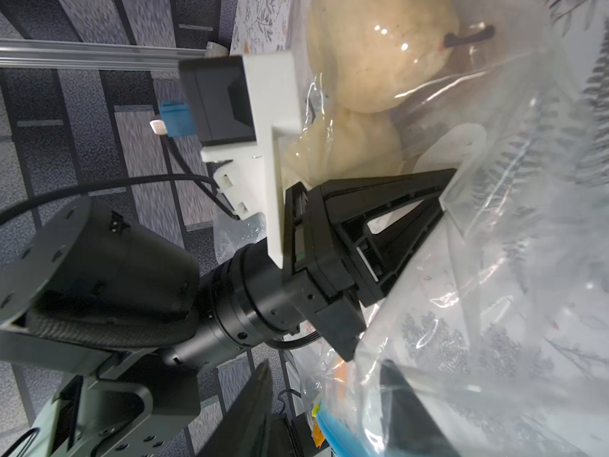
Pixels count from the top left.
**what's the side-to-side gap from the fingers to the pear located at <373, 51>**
Right 22 millimetres.

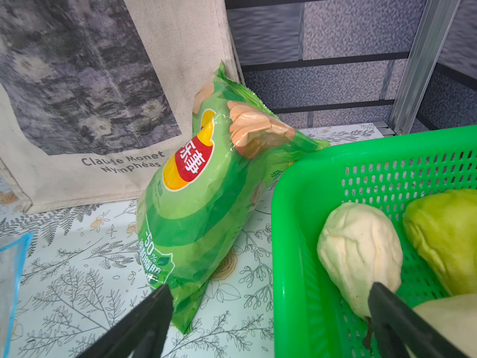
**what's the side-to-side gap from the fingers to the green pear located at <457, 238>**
Right 142 millimetres.

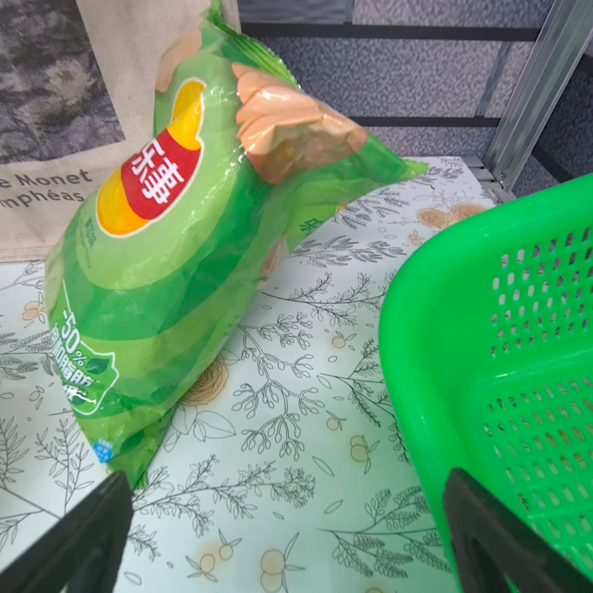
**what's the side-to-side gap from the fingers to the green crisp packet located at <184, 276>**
Left 43 millimetres.

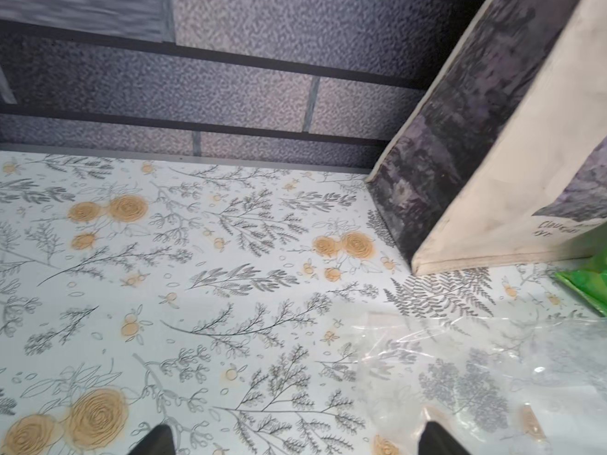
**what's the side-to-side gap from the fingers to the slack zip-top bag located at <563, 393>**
Right 267 millimetres.

